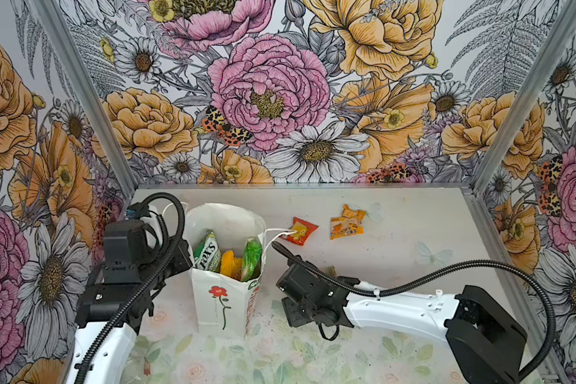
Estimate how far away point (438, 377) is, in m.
0.846
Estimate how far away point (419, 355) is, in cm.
87.2
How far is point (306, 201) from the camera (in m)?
1.220
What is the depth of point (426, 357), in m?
0.875
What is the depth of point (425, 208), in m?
1.175
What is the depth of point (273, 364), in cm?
86.0
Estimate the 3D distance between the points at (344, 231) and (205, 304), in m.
0.476
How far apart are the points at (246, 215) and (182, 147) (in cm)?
45.8
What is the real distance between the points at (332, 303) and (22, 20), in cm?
85.2
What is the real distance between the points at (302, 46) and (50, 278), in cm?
82.6
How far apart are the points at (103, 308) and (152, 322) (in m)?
0.461
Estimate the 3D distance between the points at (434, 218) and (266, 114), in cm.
61.6
